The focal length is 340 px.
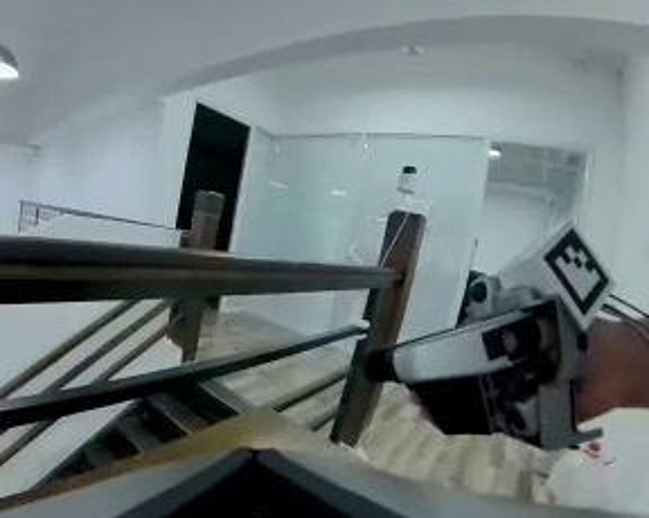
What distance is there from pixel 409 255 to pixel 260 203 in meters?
3.070

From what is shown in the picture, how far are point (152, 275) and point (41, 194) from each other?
6.122m

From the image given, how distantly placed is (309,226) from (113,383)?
3691mm

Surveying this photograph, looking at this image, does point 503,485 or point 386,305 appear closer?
point 386,305

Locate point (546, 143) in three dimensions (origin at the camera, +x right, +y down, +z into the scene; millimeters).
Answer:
(2060, -1062, 2939)

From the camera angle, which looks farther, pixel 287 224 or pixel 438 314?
pixel 287 224

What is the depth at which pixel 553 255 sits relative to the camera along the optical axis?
0.243 metres

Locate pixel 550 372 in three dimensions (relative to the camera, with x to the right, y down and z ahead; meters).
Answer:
(0.175, 0.081, 0.238)

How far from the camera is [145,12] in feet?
8.478

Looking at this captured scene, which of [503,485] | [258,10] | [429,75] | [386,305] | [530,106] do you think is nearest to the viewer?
[386,305]

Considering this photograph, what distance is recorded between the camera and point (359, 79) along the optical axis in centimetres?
380.0

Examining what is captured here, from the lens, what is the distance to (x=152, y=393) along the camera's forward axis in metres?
0.491

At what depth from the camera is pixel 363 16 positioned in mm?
1596

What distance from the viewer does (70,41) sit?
3.242 metres

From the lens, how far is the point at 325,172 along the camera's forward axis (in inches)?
159.06

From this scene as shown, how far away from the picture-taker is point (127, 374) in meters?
1.928

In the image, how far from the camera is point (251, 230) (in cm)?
421.8

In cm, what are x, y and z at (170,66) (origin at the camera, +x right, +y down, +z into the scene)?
(-116.6, -159.5, 236.4)

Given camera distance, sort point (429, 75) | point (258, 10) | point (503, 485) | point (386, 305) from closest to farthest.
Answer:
point (386, 305) → point (503, 485) → point (258, 10) → point (429, 75)

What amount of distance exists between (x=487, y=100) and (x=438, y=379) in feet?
12.236

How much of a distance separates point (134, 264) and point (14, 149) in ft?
23.401

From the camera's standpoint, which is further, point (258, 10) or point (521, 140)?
point (521, 140)

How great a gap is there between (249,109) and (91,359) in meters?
3.331
